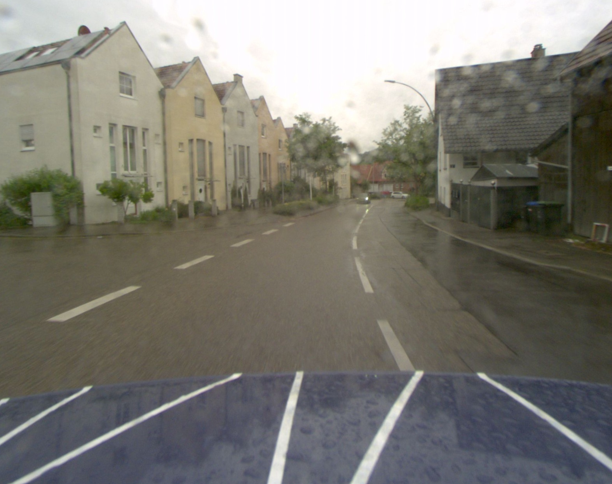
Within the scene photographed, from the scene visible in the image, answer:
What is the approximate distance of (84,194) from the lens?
51.5 ft

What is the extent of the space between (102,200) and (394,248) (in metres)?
13.8

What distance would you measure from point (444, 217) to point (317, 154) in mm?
11114

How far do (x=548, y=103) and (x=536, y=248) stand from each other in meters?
13.1

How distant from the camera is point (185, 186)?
832 inches

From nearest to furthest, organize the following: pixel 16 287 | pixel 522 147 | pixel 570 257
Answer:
pixel 16 287 < pixel 570 257 < pixel 522 147

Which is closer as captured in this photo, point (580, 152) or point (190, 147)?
point (580, 152)

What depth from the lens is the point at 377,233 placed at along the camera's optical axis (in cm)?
1486

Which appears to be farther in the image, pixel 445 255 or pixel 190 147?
pixel 190 147

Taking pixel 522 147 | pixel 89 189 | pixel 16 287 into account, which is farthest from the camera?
pixel 522 147

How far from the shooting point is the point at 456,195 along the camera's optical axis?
17847mm

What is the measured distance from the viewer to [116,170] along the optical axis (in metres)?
17.3

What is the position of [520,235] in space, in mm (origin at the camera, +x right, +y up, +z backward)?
(7614, 291, -12810)

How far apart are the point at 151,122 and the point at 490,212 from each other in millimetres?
17471

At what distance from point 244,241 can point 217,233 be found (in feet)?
8.11

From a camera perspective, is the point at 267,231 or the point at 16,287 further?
the point at 267,231

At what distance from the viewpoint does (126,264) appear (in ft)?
28.5

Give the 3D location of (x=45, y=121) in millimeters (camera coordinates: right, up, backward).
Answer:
(-12234, 5636, -15729)

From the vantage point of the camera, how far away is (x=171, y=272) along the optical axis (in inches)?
310

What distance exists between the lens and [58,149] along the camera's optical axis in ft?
51.6

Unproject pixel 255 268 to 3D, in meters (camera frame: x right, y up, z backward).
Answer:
(-1.13, -0.56, -8.03)

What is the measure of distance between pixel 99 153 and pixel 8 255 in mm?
7729

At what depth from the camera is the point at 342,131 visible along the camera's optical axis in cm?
3708
